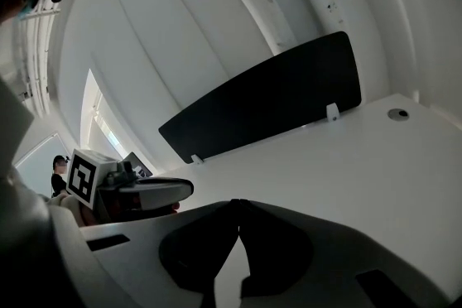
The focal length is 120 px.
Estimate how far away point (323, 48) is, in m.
0.26
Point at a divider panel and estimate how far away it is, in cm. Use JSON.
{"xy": [262, 104], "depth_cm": 39.1}
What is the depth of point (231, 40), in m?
0.41
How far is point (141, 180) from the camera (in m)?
0.18
